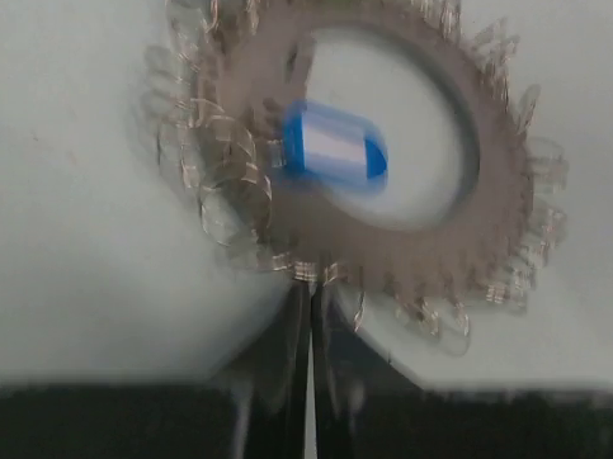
(1) Measure how far the spot at pixel (584,265) and the spot at pixel (26,185) are from each other.
A. 218 millimetres
B. 127 millimetres
C. 372 millimetres
Solution: A. 218 millimetres
(2) Any idea how far the spot at pixel (217,38) is from the spot at pixel (159,98)?
A. 35 millimetres
B. 51 millimetres
Solution: A. 35 millimetres
(3) In terms of distance to the camera, which is greater: the spot at pixel (584,265) or the spot at pixel (159,98)?
A. the spot at pixel (584,265)
B. the spot at pixel (159,98)
Solution: A. the spot at pixel (584,265)
(4) Give the depth of the spot at pixel (501,37) relative to the camera.
A. 250 millimetres
B. 120 millimetres
C. 520 millimetres
Solution: A. 250 millimetres
(5) Please compare the spot at pixel (217,38) and the spot at pixel (127,330) and say which is nearer to the camera.
A. the spot at pixel (217,38)
B. the spot at pixel (127,330)
Solution: B. the spot at pixel (127,330)
(6) The spot at pixel (26,185) — depth?
A. 142 millimetres
B. 15 millimetres
C. 68 millimetres
D. 32 millimetres
Solution: A. 142 millimetres
(7) Please estimate how far the spot at pixel (127,330) lies from the spot at pixel (501,37).
A. 225 millimetres
B. 414 millimetres
Solution: A. 225 millimetres
